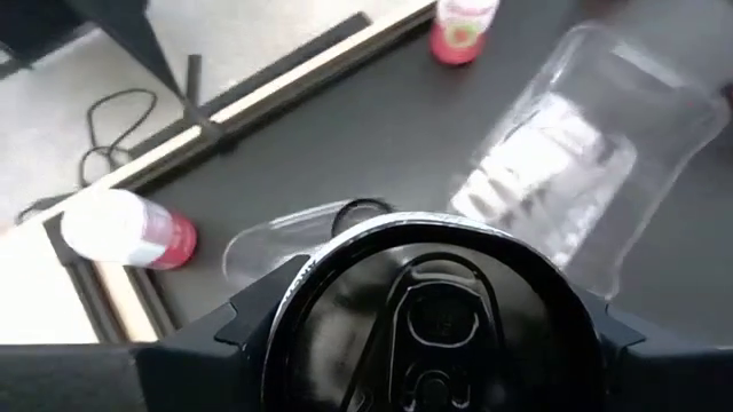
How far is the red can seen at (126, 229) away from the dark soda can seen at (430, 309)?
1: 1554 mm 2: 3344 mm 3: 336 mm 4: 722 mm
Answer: 3
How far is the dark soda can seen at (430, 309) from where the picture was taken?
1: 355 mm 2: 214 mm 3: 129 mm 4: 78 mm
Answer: 4
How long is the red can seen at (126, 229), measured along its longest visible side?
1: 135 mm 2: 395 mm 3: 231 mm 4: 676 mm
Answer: 1
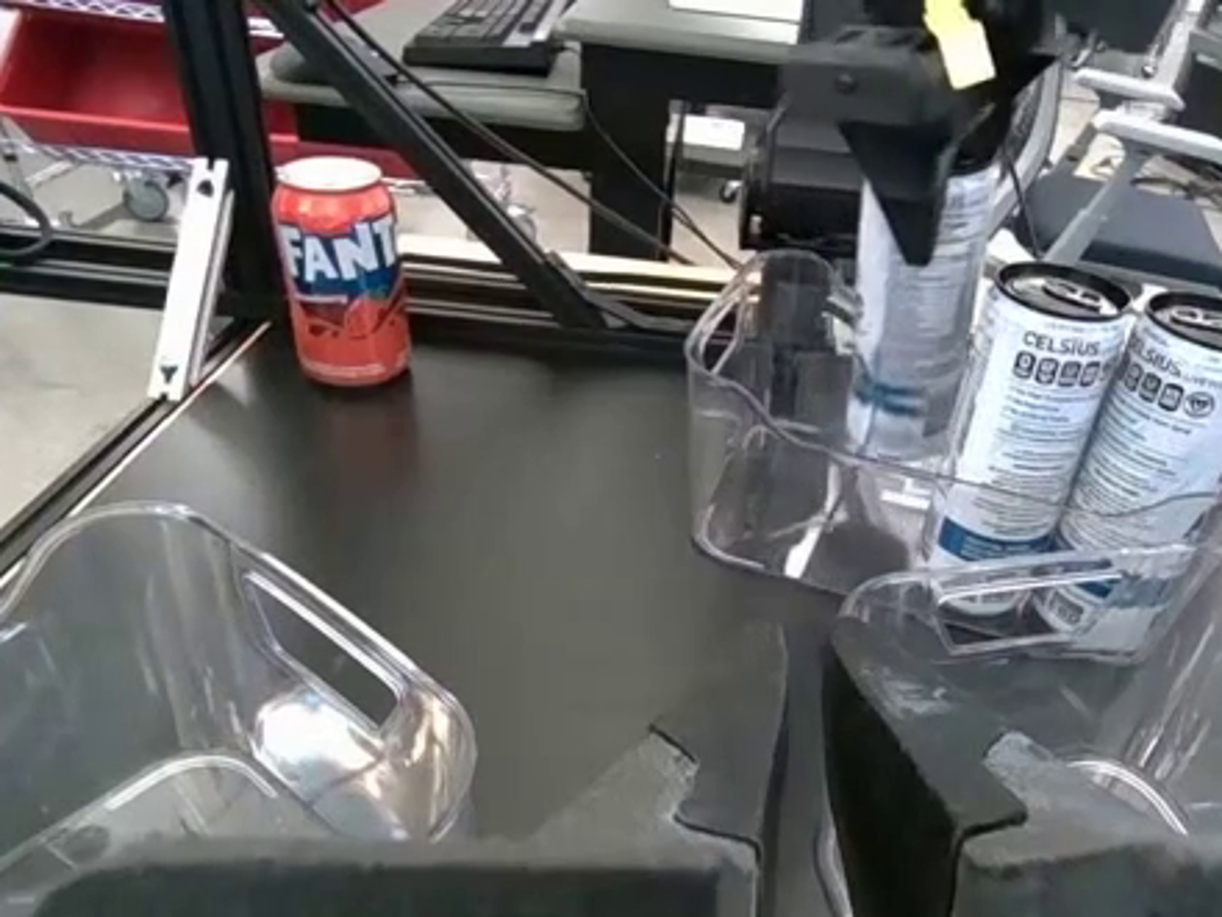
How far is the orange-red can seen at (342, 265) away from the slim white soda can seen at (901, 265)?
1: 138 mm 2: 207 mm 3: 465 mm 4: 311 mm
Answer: 4
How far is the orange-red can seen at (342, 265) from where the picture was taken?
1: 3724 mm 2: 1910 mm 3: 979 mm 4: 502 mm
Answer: 4
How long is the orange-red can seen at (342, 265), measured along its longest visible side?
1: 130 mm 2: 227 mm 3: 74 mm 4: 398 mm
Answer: 1
